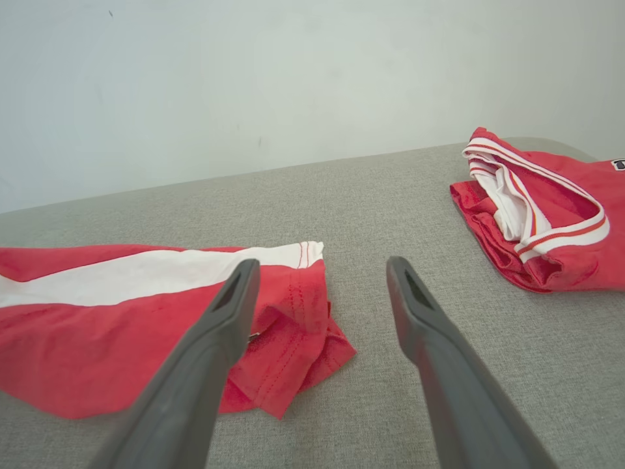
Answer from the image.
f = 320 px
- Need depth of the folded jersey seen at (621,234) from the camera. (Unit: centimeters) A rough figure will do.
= 20
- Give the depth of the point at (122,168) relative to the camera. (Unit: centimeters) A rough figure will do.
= 68
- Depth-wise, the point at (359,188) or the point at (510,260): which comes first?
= point at (510,260)
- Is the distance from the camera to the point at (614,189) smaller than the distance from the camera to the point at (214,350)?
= no
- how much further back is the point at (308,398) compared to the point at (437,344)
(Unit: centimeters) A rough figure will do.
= 11
